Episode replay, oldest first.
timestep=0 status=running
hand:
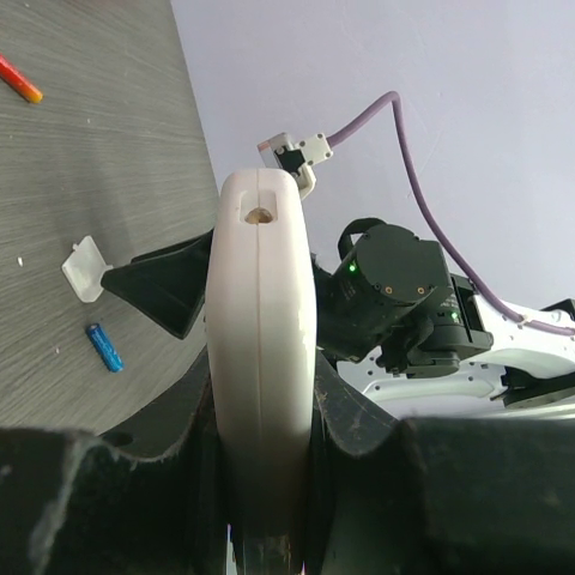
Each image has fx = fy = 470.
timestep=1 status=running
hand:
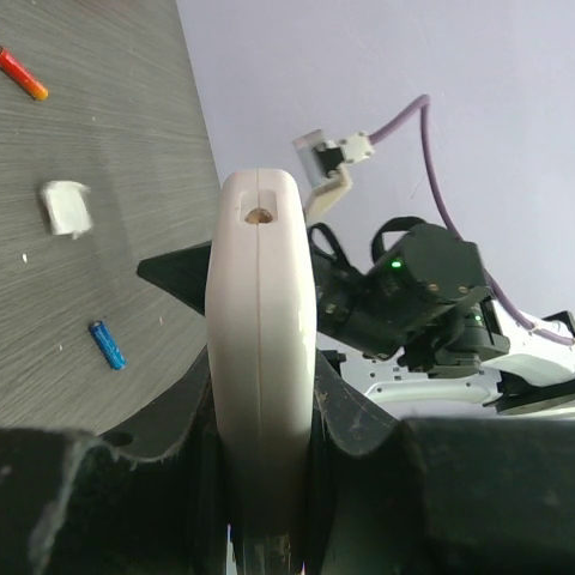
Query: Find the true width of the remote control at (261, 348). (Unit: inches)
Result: 0.6 inches
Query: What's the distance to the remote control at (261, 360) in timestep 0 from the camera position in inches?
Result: 2.7 inches
